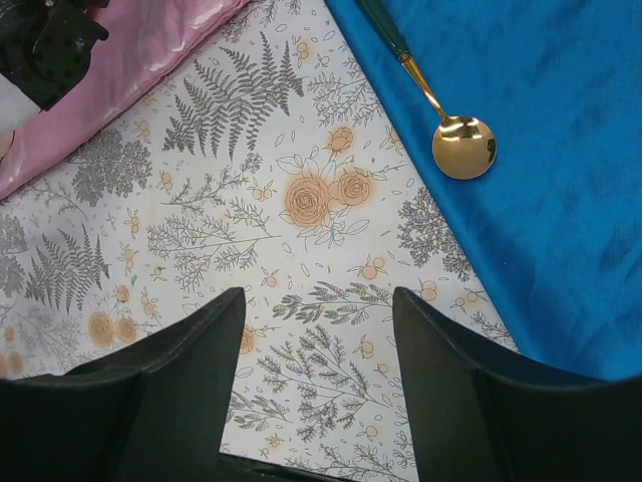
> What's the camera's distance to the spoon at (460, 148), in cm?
about 26.3 centimetres
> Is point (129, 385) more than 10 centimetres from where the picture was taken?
no
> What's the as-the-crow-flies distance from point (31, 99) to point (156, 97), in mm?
about 110 millimetres
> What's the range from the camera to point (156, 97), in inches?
about 15.0 inches
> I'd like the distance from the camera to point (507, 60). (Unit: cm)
about 25.8 centimetres
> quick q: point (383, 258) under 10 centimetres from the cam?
no
